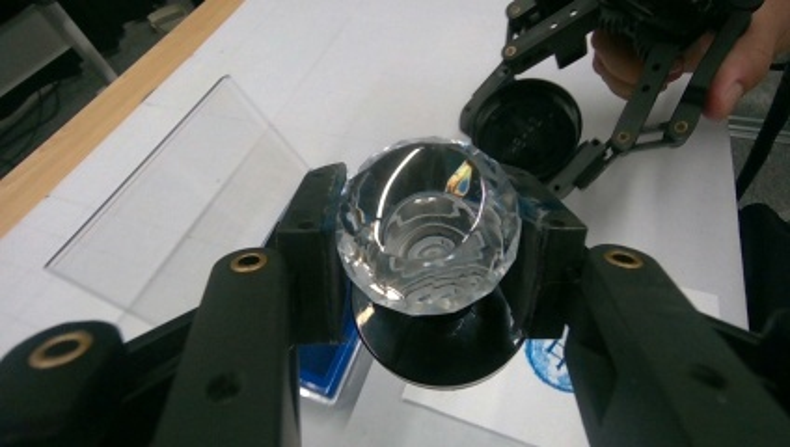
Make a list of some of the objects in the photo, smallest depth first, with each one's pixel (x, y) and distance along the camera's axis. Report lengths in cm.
black round base: [470, 345], 10.9 cm
white paper card: [530, 403], 20.1 cm
clear plastic sheet: [280, 170], 31.8 cm

